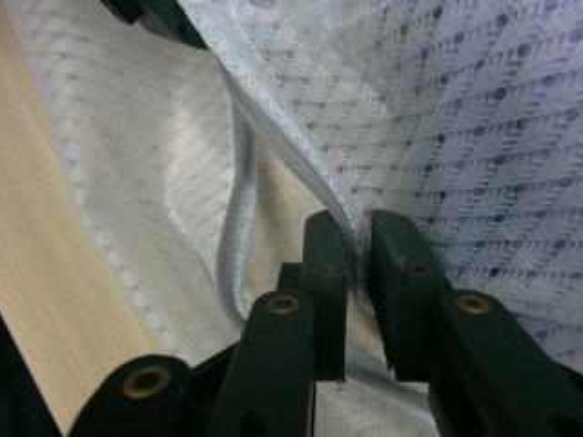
How far is point x=512, y=339 from me, looking through this camera? Give it in centimeters. -> 5.8
From the camera's point of view, is point x=195, y=326 more than 6 centimeters away? Reply YES or NO. -> YES
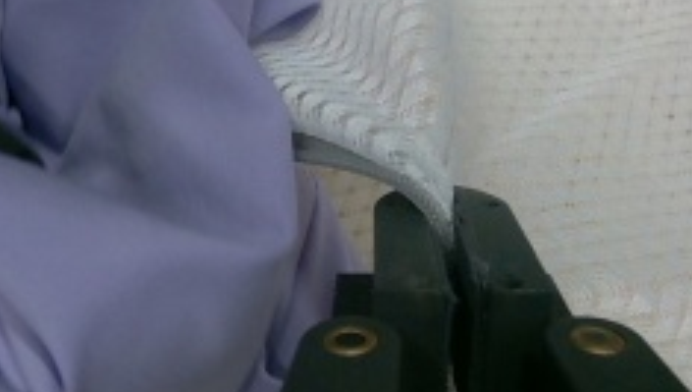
How far is point x=354, y=387 from me, looking through this camera? Give it in centimeters. -> 6.4
From the camera's point of view, is point x=419, y=154 more than 20 centimeters away? Reply YES or NO. -> NO
